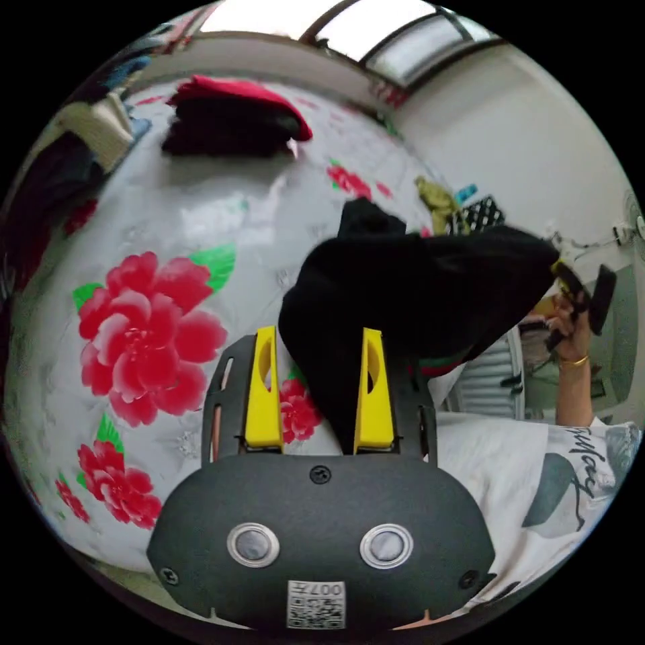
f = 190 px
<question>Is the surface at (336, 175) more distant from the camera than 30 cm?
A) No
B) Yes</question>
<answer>B</answer>
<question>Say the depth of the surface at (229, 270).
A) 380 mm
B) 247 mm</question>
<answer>B</answer>
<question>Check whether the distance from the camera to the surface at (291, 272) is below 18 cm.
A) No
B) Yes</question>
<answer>A</answer>
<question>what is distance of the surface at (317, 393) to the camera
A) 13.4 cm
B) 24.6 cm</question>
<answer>B</answer>
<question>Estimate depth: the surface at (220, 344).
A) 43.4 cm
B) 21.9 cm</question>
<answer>B</answer>
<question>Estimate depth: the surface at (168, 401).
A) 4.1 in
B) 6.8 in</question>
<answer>B</answer>
